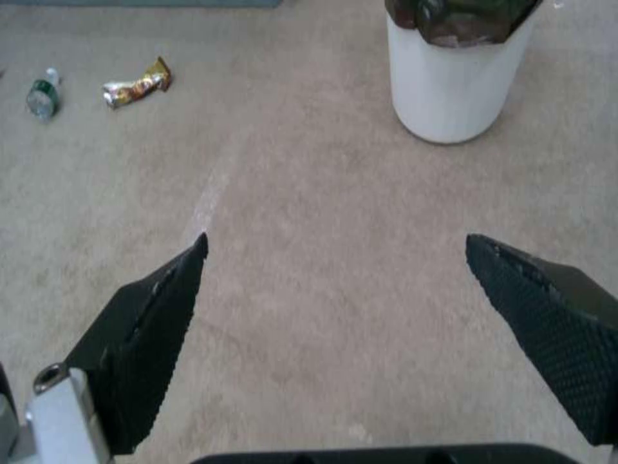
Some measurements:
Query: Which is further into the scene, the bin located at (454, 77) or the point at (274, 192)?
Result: The point at (274, 192)
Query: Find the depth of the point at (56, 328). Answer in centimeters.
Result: Approx. 56.8 cm
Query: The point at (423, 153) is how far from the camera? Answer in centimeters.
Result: Approx. 55.2 cm
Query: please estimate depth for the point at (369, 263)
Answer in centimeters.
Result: Approx. 48.7 cm
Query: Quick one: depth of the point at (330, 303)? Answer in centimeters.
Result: Approx. 47.2 cm
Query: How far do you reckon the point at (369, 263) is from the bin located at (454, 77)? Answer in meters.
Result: Approx. 0.238 m
